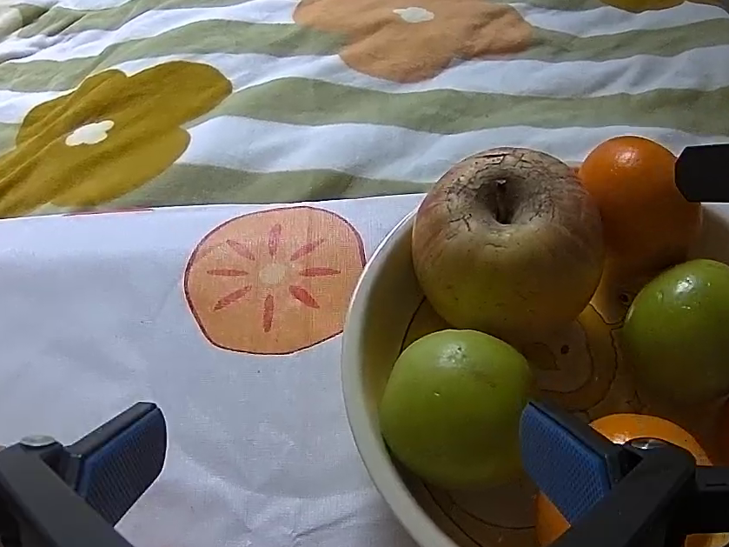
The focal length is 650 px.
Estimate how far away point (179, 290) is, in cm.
28.3
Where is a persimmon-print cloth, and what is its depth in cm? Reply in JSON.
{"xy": [211, 314], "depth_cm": 27.4}
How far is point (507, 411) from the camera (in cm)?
18.8
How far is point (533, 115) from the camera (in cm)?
63.9
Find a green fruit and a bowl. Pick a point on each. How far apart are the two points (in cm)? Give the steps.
Green fruit: at (457, 389), depth ≈ 19.1 cm
Bowl: at (481, 534), depth ≈ 19.4 cm
Offset across the image ≈ 5.1 cm
Depth offset = 19.4 − 19.1 = 0.3 cm
Total distance = √(offset across the image² + depth offset²) = √(5.1² + 0.3²) = 5.1 cm
